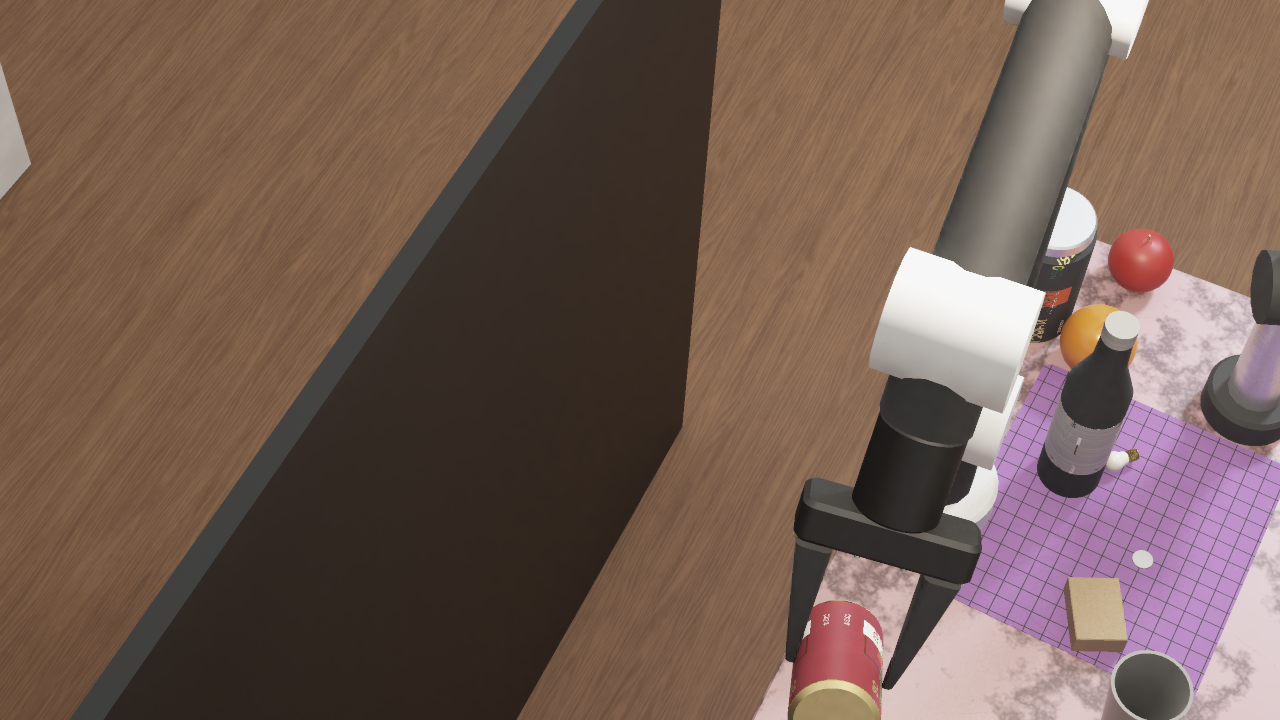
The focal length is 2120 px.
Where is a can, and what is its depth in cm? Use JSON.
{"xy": [838, 665], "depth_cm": 150.6}
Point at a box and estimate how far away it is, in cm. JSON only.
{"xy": [1095, 614], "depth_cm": 188.2}
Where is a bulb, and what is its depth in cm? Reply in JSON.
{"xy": [1121, 459], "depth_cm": 198.5}
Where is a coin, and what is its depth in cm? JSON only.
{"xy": [1142, 559], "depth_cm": 194.1}
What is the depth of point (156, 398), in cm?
279.4
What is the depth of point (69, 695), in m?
2.54
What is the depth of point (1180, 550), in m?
1.95
